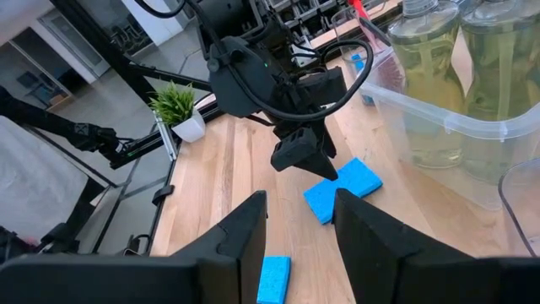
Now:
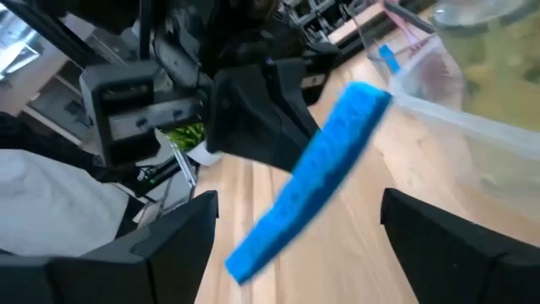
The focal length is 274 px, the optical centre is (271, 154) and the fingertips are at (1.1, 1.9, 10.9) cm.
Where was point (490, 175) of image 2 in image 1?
[421, 152]
